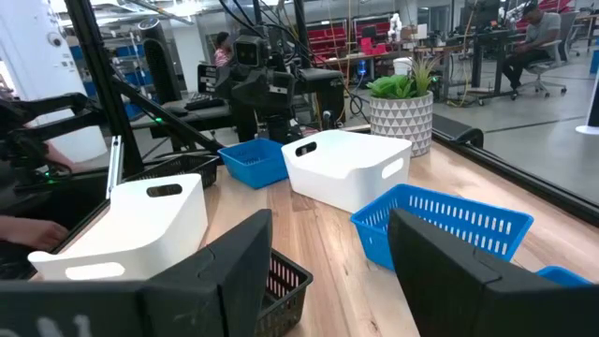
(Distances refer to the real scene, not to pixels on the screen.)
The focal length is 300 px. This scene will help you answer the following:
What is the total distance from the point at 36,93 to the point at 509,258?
360.5cm

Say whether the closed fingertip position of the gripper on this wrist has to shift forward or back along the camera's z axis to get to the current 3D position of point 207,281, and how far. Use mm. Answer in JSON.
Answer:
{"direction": "back", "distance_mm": 52}

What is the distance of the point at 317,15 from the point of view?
325.8 cm

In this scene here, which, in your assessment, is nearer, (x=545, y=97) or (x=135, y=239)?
(x=135, y=239)

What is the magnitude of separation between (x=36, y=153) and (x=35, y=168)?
0.04 meters

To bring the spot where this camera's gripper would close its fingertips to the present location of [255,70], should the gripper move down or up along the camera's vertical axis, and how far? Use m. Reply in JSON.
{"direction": "up", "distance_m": 0.200}

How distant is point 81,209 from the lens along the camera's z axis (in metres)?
0.75

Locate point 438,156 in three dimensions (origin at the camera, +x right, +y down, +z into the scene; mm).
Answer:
(275, -26, 602)

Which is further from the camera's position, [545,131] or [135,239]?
[545,131]

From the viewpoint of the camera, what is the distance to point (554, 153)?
240.8 cm

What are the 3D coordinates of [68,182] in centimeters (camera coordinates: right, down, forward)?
(-57.4, 3.0, 73.9)

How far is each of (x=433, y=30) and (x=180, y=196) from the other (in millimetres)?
3878

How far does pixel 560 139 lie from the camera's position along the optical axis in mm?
2665

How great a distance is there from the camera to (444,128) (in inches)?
27.68

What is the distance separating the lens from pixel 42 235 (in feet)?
1.68

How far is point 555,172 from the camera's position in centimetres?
212.9

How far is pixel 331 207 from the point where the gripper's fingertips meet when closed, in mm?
367

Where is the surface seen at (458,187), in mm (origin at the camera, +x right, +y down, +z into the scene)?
(249, 28, 477)

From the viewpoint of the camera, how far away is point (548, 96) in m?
3.68

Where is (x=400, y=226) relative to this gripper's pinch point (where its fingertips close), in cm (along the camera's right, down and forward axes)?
(2.1, -0.1, -1.3)

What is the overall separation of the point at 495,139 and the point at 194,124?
2819 millimetres

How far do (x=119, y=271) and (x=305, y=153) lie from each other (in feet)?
1.27

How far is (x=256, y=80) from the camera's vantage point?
1.764 feet

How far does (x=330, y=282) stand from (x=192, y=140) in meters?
0.54

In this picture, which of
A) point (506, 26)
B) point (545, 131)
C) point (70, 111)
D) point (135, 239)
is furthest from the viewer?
point (506, 26)

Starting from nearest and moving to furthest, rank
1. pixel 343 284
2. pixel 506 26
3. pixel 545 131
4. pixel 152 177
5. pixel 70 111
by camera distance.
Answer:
pixel 343 284 < pixel 152 177 < pixel 70 111 < pixel 545 131 < pixel 506 26

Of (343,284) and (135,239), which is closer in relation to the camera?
(343,284)
